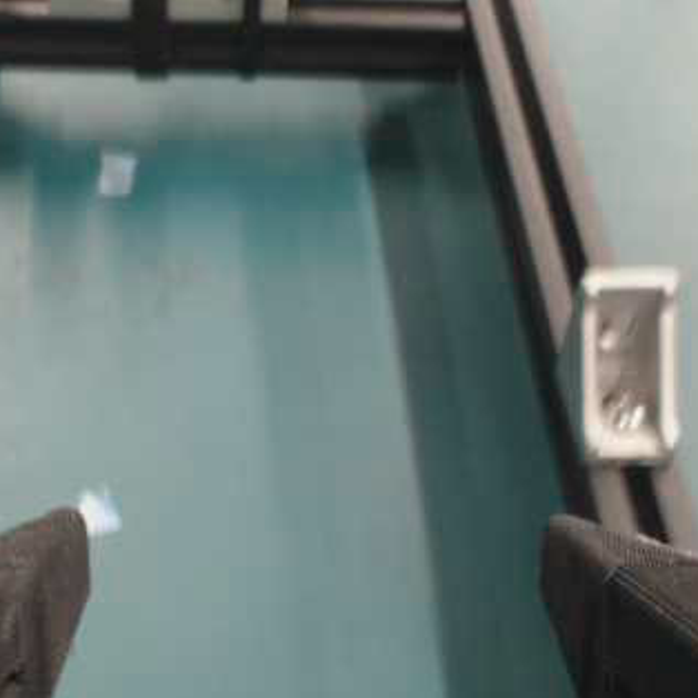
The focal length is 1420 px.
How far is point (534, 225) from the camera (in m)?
0.336
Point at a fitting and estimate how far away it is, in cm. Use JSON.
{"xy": [632, 363], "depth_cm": 29.5}
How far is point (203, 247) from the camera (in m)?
0.376
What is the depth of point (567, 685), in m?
0.294
